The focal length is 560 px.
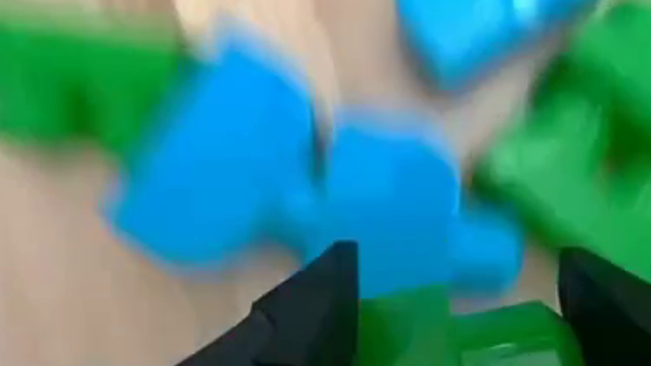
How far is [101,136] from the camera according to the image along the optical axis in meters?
0.180

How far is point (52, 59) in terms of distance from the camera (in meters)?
0.177

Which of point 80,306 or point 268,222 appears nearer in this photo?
point 268,222

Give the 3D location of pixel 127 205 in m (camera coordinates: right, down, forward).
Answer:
(-0.053, 0.006, 0.165)

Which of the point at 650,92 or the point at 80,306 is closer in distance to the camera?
the point at 650,92

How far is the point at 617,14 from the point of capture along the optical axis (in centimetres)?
15.1

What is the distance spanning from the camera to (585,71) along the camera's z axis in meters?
0.149

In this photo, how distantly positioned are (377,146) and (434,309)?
0.078 metres

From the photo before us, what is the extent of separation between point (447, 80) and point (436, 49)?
0.010 metres

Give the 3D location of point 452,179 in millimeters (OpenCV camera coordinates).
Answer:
(36, -1, 154)

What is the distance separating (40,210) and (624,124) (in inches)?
7.73

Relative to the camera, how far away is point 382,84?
194mm

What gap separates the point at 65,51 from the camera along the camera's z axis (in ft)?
0.579

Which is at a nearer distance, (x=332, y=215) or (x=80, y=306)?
(x=332, y=215)

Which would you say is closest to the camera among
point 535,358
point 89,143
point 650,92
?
point 535,358

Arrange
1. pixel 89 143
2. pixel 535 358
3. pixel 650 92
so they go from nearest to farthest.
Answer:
1. pixel 535 358
2. pixel 650 92
3. pixel 89 143

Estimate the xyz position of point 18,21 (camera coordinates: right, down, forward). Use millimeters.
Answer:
(-89, -48, 180)

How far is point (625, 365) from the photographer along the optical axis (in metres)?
0.070

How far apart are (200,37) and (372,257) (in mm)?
104

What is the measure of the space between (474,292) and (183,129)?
9.7 cm

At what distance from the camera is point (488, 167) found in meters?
0.154

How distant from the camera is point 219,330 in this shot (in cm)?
19.9

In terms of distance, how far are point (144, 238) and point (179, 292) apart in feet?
0.147
